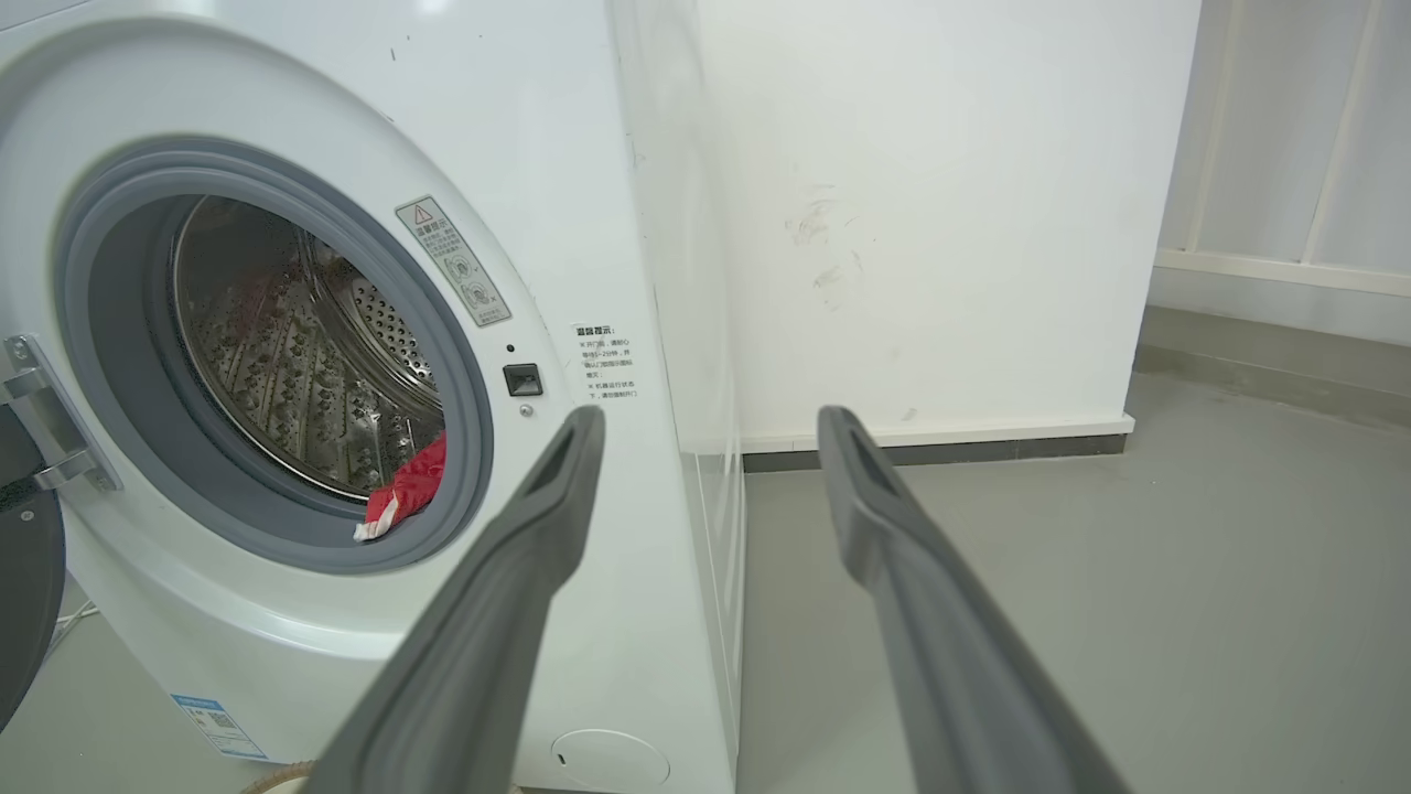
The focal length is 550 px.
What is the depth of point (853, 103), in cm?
80.5
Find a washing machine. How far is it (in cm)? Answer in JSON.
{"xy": [365, 249], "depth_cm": 32.9}
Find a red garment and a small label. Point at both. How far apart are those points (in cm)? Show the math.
Red garment: pixel (394, 503), depth ≈ 49.6 cm
Small label: pixel (428, 224), depth ≈ 31.9 cm
Difference across the image ≈ 23.5 cm
Depth difference = 49.6 − 31.9 = 17.7 cm
Straight-line distance = √(difference across the image² + depth difference²) = √(23.5² + 17.7²) = 29.4 cm
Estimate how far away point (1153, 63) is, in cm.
73.8
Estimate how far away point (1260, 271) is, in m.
1.193
